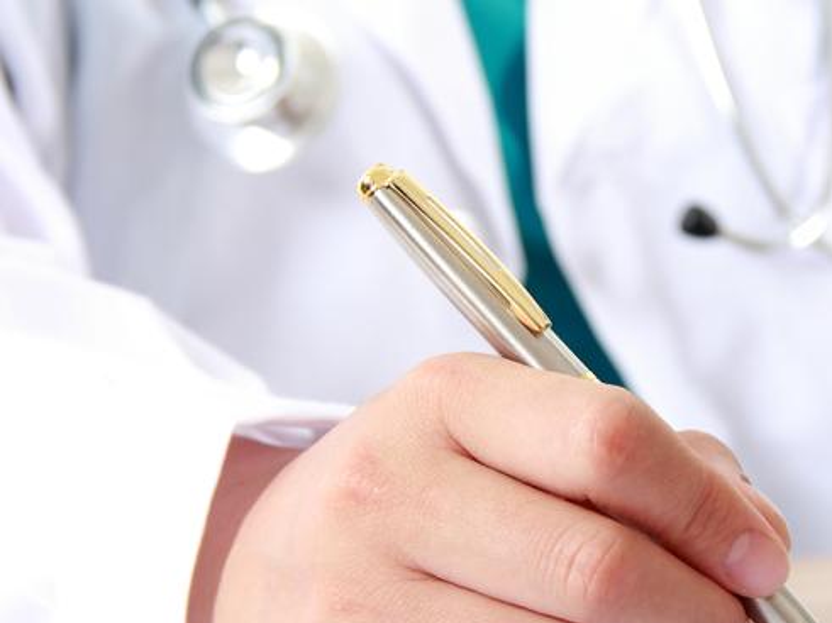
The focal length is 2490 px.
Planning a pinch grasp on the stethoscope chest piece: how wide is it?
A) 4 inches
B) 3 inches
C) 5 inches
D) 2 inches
D
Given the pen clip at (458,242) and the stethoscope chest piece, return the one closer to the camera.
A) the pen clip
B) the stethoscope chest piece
A
